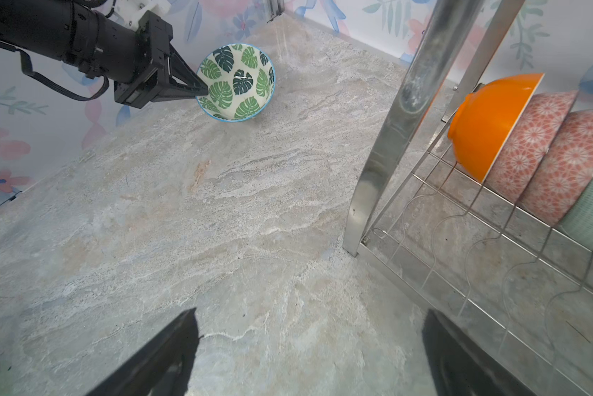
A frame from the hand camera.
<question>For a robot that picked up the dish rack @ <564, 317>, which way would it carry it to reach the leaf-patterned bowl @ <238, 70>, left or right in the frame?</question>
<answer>left</answer>
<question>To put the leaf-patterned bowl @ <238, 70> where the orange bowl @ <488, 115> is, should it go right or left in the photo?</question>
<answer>right</answer>
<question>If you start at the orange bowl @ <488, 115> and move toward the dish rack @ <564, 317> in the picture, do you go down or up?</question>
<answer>down</answer>
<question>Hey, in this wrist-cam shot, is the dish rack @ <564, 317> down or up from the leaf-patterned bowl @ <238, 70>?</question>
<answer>down</answer>
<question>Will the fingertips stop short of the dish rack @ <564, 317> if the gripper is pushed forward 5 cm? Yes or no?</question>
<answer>Yes.</answer>
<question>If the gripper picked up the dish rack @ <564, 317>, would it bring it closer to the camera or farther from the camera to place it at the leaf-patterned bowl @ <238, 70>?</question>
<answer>farther</answer>
